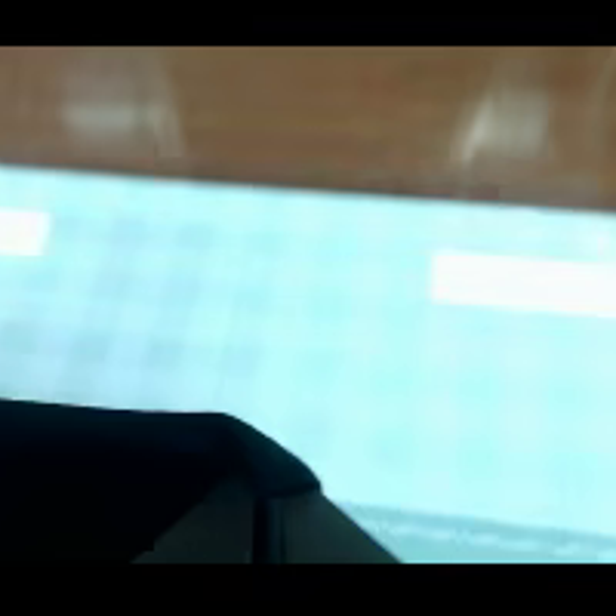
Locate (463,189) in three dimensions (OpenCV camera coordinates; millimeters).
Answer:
(178, -136, 836)

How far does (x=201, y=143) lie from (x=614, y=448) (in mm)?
547

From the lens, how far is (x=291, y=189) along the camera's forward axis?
2.753 ft

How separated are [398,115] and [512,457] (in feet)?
1.240

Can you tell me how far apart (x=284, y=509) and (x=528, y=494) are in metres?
0.548

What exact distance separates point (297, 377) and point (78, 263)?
0.283 meters

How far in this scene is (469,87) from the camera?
75.2 cm

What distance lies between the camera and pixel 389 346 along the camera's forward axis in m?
0.727

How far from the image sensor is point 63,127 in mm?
832

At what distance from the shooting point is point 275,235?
80.4cm

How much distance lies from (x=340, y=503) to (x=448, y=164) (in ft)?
1.353

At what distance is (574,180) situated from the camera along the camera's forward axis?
82.6 centimetres

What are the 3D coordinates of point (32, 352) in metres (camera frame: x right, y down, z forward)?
(-0.287, 0.046, 0.717)

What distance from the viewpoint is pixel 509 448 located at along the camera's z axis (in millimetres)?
674

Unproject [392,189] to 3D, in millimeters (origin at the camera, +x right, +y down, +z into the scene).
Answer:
(98, -138, 840)

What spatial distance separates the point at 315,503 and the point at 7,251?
723 mm

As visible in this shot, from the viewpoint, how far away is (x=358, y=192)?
2.751 ft

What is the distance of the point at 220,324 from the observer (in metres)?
0.737
